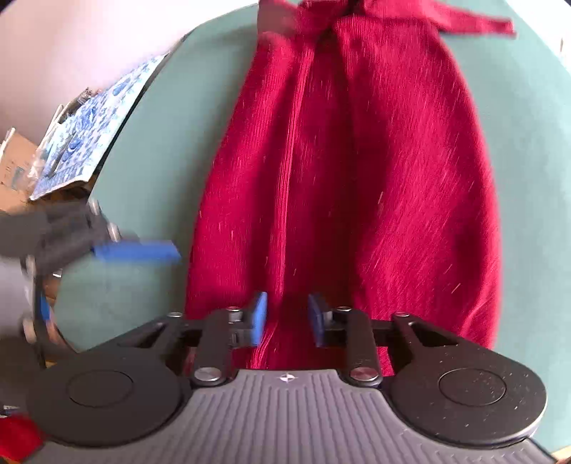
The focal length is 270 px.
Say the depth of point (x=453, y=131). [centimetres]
The depth is 14.5 cm.
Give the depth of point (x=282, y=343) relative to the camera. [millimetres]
141 mm or so.
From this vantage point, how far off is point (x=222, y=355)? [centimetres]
6.4 cm, roughly.
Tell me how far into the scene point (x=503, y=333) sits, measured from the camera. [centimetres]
I'd estimate 11.8 cm.
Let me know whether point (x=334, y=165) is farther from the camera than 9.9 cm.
yes
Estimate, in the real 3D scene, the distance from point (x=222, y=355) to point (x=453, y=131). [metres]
Roughly 0.182 m in a straight line.
